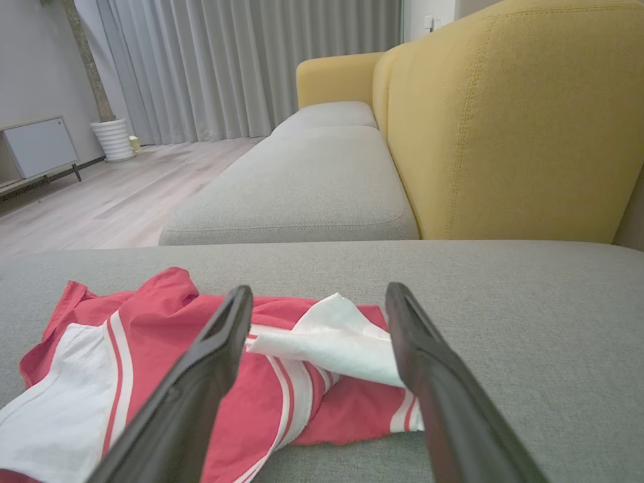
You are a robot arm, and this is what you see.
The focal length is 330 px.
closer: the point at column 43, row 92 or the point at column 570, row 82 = point at column 570, row 82
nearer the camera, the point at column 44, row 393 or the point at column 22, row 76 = point at column 44, row 393
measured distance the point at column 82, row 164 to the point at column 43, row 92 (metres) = 0.641
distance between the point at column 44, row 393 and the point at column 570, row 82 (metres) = 0.697
